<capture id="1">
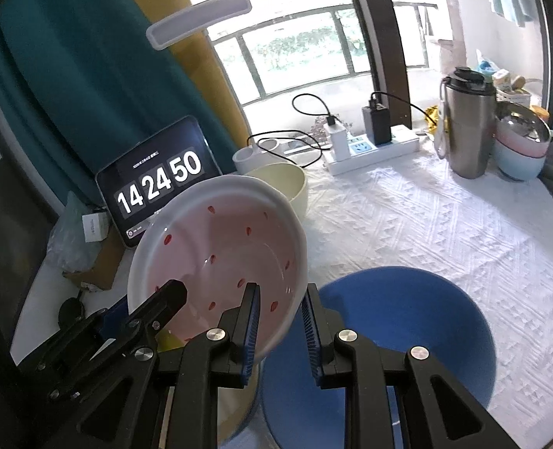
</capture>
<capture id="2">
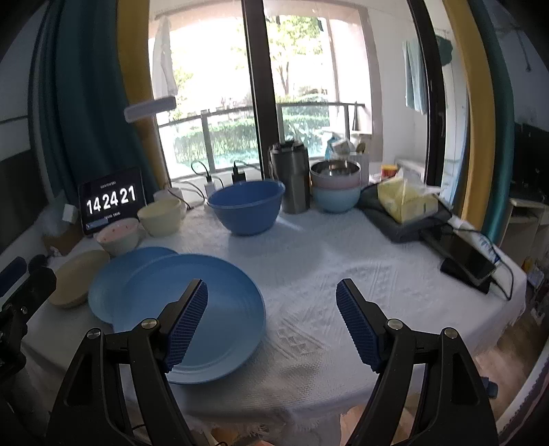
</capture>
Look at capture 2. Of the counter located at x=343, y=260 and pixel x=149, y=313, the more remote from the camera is the counter located at x=343, y=260.
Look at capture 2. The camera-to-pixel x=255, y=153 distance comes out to 2132 millimetres.
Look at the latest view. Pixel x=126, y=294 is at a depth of 223 millimetres.
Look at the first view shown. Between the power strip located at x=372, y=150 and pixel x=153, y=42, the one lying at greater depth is the power strip located at x=372, y=150.
